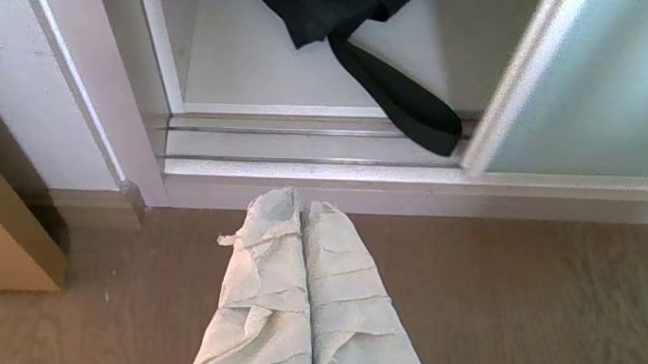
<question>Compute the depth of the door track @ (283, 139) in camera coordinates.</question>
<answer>745 mm</answer>
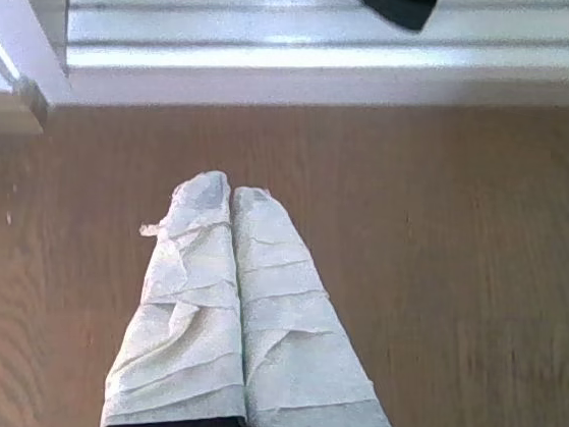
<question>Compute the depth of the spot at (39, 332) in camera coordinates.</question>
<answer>622 mm</answer>
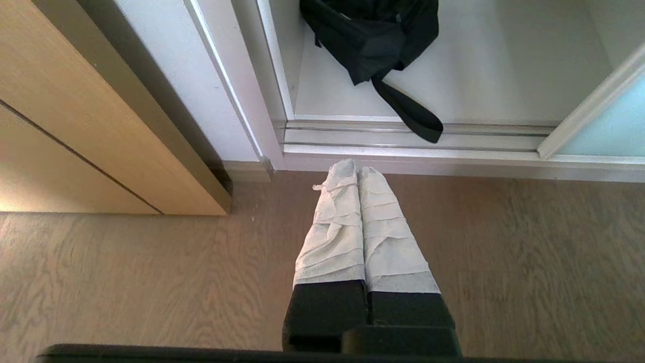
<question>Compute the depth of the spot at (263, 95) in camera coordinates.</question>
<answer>575 mm</answer>
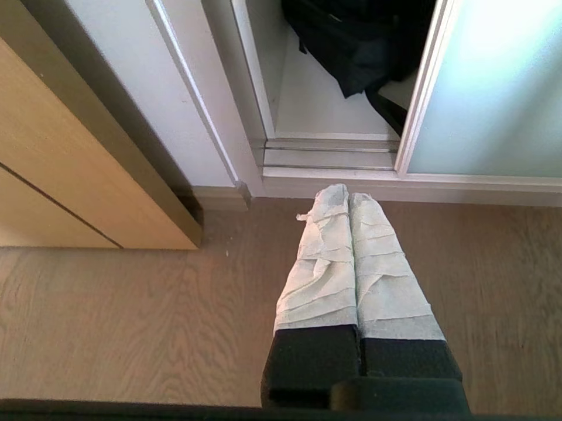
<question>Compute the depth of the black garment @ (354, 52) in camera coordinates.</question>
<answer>717 mm</answer>
